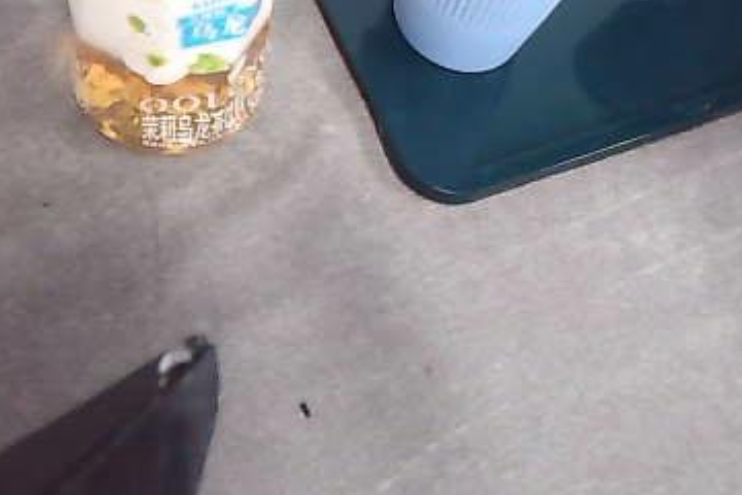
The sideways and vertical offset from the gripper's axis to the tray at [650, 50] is 6.4 cm to the right and 4.1 cm down.
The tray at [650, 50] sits 41.9 cm from the camera.
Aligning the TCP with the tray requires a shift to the right.
